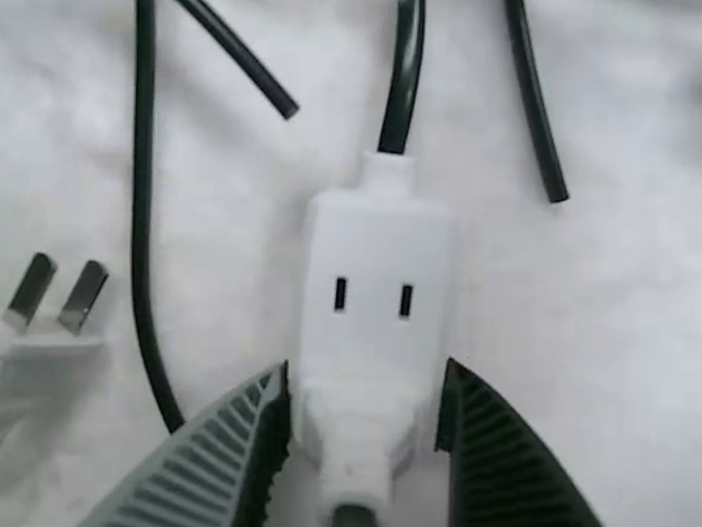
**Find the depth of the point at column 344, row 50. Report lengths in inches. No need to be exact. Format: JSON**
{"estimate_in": 4}

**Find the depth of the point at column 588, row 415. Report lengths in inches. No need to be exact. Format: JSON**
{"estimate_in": 5}

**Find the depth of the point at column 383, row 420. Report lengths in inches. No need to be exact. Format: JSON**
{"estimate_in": 4}

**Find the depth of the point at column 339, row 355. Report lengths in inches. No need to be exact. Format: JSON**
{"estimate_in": 4}

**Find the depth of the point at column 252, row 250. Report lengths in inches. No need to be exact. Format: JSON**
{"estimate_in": 5}

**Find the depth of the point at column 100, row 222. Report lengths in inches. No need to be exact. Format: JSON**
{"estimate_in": 5}

